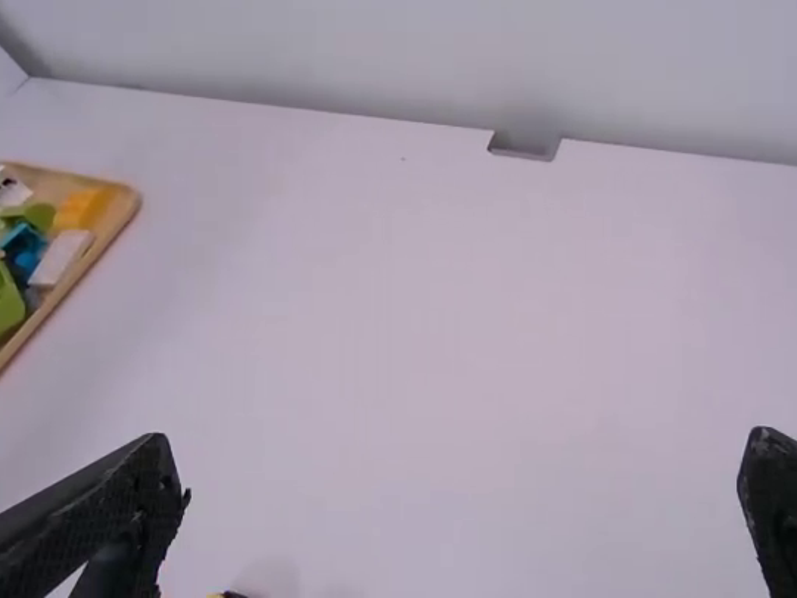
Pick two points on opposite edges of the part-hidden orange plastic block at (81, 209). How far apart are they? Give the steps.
Actual size ≈ 6.0 cm
Edges: (61, 230), (104, 187)
Size in the image = sqrt((104 - 61)^2 + (230 - 187)^2) = 61 px
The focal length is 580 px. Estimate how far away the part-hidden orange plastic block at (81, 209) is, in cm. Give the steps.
Distance from the camera = focal length * actual size / size in the image = 580 * 6.0 / 61 = 57.0 cm
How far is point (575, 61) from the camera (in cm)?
49.5
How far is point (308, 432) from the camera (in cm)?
40.7
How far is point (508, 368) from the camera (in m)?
0.41
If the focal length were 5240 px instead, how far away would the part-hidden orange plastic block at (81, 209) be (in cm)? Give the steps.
Distance from the camera = focal length * actual size / size in the image = 5240 * 6.0 / 61 = 515.4 cm
